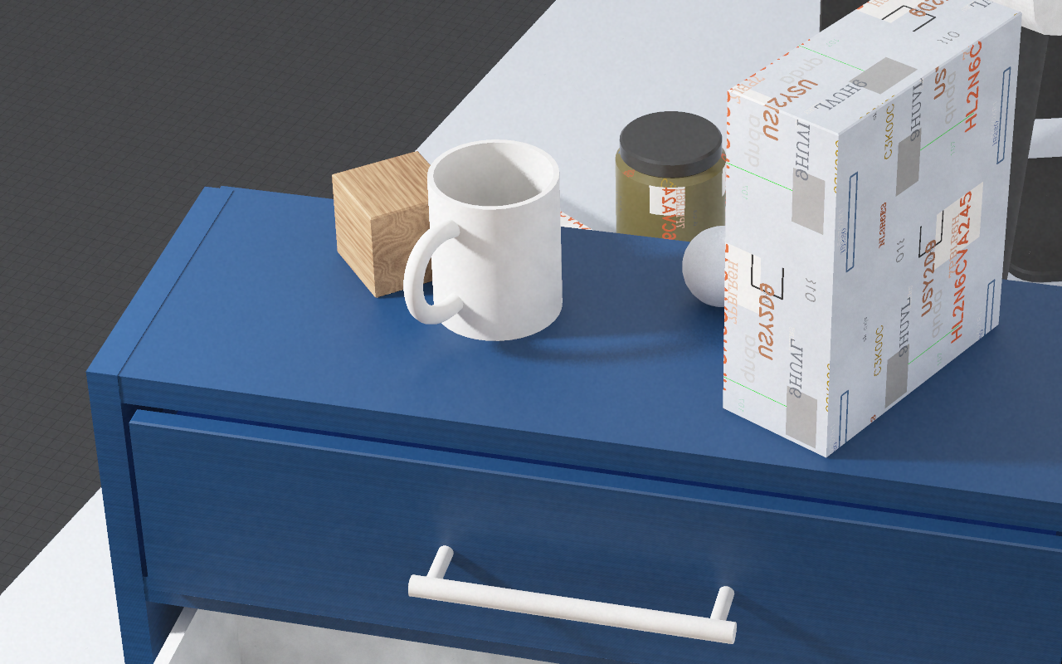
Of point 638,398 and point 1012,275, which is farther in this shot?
point 1012,275

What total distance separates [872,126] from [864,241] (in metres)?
0.063

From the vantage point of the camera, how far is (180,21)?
4208 millimetres

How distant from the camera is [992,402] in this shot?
1.541 metres

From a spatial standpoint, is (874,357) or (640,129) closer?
(874,357)

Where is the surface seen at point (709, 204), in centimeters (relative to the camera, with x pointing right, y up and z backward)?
(13.9, 9.9, -238.3)

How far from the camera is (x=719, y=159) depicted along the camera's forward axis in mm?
2385

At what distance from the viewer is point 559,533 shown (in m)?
1.547

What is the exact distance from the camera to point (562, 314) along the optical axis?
1615 mm

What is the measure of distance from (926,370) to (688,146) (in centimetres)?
83.9

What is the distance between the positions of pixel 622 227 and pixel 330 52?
177.4cm

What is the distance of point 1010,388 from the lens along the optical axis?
1550 millimetres

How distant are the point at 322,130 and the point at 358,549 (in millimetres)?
2407

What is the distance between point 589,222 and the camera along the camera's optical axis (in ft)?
8.079

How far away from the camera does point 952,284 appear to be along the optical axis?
1.540 m

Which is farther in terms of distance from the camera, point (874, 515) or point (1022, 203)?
point (1022, 203)

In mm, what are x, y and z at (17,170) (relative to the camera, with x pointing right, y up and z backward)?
(-655, 206, -3897)
